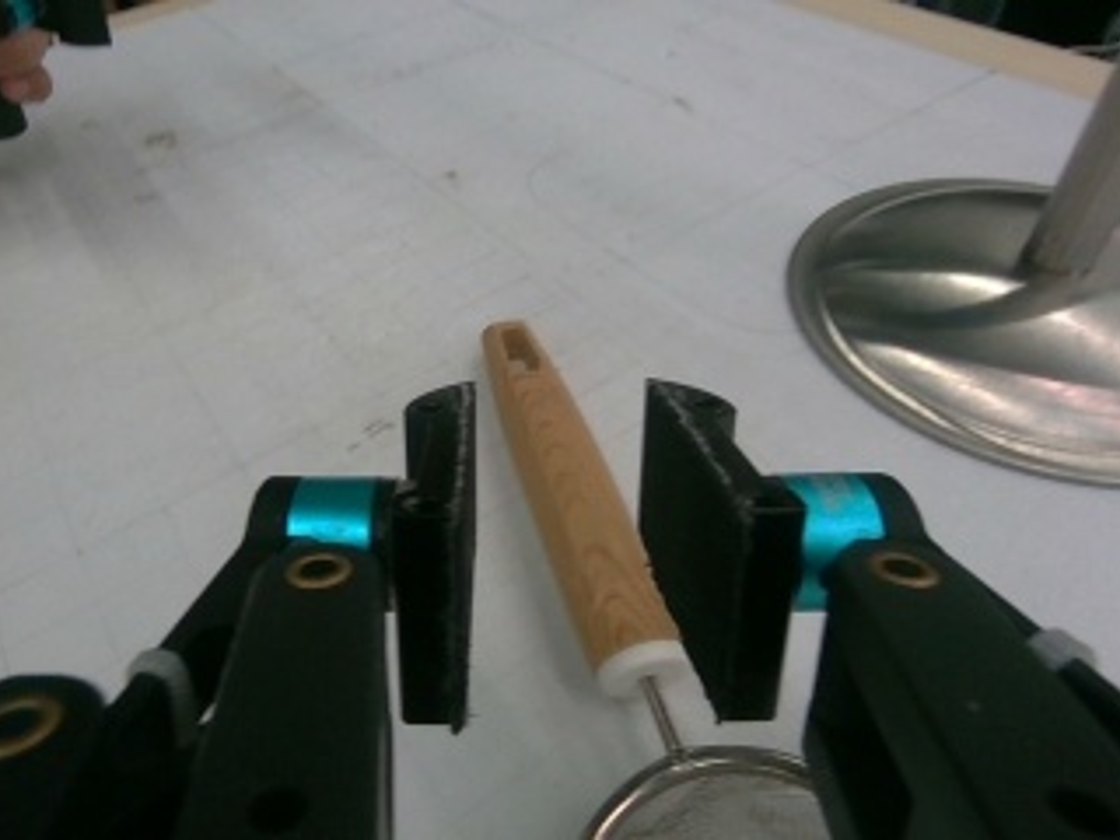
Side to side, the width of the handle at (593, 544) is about 20 mm.
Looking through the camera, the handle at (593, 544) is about 171 mm away.
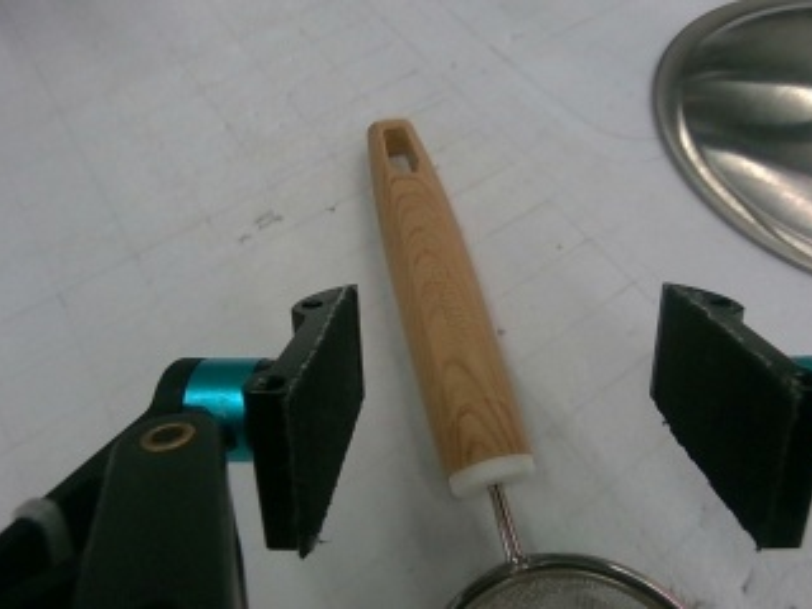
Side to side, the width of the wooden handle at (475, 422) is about 21 mm.
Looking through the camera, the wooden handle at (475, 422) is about 124 mm away.
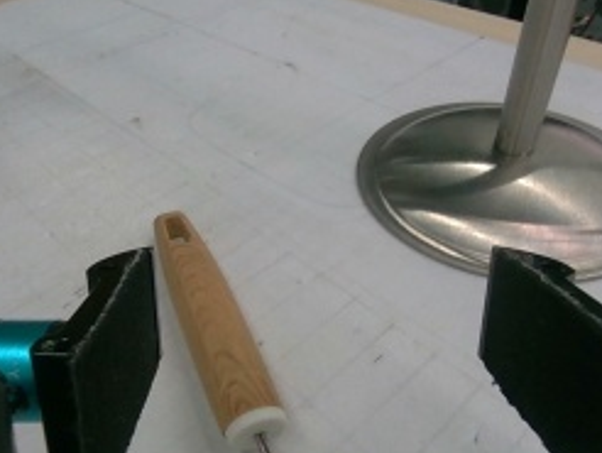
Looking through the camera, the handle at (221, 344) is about 181 mm away.
